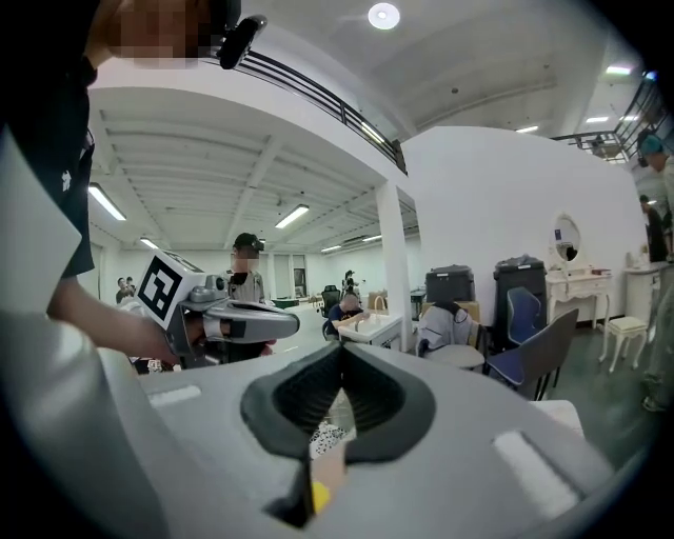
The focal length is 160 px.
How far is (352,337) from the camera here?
5.431 feet

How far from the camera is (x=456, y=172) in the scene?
2.098 m

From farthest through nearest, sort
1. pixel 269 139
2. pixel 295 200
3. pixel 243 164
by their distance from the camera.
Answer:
1. pixel 295 200
2. pixel 243 164
3. pixel 269 139

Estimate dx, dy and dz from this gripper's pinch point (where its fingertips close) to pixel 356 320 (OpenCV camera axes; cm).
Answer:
(19.0, 63.4, 181.2)

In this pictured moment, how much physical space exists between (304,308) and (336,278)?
207.6cm

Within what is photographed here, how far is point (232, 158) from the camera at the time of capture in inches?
58.89

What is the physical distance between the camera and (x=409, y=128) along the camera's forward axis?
390.5cm

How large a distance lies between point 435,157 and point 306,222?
331.6 centimetres

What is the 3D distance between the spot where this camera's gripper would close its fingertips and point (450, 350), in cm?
142.5

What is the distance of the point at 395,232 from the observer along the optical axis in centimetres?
201.7

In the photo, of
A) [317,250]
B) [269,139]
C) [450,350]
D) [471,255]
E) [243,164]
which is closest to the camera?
[450,350]

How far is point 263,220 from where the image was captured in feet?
11.604

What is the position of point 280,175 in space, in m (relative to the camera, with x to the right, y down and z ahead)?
(-0.894, -1.322, 2.046)

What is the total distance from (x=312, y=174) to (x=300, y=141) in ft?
2.876

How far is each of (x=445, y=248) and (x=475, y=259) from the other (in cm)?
50.3

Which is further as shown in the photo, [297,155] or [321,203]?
[321,203]

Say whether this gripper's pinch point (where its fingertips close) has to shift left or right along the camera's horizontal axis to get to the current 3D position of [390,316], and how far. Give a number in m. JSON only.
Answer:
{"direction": "right", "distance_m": 0.658}

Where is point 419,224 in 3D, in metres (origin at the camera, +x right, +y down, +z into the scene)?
(1.417, -0.749, 2.676)

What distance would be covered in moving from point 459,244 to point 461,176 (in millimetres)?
1160

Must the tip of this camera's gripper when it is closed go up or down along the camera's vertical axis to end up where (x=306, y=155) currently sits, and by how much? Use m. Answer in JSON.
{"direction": "up", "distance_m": 1.450}

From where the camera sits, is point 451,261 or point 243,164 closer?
point 243,164

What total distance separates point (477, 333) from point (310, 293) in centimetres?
518.1

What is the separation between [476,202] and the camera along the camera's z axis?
194.0 cm

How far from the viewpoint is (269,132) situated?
109.1cm

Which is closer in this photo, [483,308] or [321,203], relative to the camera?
[483,308]

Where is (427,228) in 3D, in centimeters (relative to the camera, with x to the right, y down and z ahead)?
(150.9, -65.4, 258.0)

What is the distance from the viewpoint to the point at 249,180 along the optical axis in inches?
75.16
